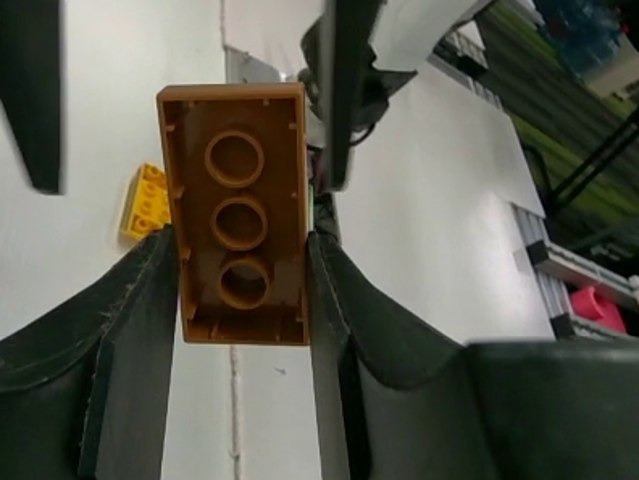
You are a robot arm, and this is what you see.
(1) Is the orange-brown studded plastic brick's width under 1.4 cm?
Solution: No
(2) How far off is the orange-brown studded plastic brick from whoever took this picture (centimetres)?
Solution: 13.9
